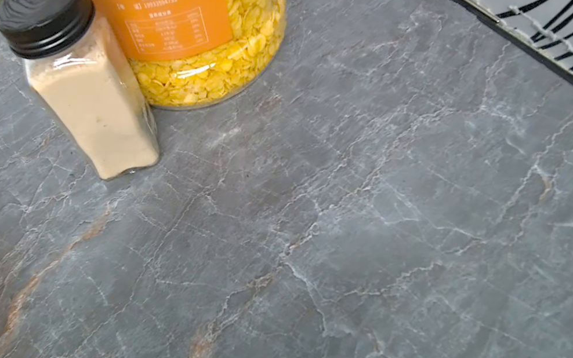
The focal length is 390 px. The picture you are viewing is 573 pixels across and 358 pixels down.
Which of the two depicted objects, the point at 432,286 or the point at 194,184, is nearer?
the point at 432,286

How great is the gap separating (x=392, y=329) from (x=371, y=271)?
0.03 m

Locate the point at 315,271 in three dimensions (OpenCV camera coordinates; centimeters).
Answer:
(1.3, 4.5, 20.4)

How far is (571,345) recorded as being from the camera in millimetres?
182

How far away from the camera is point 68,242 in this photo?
22.1 centimetres

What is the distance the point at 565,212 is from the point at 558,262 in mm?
27

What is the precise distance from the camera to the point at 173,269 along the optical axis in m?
0.21

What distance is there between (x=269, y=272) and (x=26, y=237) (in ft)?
0.51

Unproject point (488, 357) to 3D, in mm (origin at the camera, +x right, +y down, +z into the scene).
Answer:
(86, 73, 180)

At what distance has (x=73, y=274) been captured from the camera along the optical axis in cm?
21.0

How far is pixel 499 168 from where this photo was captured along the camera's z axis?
0.23m

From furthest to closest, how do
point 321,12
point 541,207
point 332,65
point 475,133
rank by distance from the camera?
point 321,12 → point 332,65 → point 475,133 → point 541,207

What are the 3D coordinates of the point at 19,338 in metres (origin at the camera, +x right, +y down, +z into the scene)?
(-0.147, 0.082, 0.192)

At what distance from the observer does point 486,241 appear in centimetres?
20.8

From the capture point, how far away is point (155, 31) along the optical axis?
21.1 centimetres

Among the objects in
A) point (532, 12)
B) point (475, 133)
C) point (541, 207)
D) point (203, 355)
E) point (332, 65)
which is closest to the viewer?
point (203, 355)

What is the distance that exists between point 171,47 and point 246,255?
0.389 ft

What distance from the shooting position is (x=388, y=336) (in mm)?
186

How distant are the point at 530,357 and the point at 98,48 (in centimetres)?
23.3

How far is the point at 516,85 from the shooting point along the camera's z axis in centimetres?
25.7

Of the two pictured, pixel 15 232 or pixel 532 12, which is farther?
pixel 532 12

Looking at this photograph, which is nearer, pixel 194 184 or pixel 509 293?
pixel 509 293

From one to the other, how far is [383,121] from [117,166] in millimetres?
166
